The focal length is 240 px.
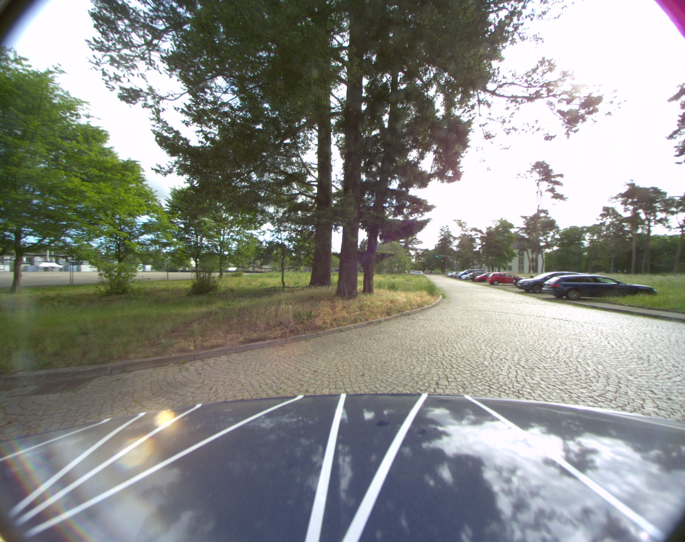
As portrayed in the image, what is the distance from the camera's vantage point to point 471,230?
225 feet

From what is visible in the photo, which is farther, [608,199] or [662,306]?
[608,199]

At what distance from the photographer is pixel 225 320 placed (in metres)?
6.74

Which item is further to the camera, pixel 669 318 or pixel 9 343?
pixel 669 318

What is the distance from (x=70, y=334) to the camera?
4.92 meters

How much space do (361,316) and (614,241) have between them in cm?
9770

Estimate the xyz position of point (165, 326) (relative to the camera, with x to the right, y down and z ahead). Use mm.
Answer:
(-4404, 1299, 5954)

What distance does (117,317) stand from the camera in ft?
23.8

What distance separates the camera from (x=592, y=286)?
532 inches

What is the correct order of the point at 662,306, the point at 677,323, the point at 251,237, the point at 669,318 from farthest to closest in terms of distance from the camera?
the point at 251,237, the point at 662,306, the point at 669,318, the point at 677,323

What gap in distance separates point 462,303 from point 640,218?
64.5 m

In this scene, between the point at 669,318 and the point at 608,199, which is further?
the point at 608,199

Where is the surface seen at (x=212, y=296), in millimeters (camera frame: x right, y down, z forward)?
(-5358, 932, 9834)

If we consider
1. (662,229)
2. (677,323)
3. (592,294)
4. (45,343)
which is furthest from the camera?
(662,229)

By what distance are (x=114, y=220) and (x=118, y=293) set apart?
8.93 m

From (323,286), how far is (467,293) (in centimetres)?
1233

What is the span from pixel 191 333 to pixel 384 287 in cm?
1196

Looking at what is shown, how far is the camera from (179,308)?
8646 mm

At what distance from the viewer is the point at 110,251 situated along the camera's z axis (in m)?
16.8

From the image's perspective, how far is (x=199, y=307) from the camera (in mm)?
8908

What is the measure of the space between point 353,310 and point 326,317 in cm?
122

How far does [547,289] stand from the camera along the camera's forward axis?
585 inches

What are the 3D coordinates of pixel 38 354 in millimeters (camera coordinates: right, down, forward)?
(-5394, 1430, 4257)
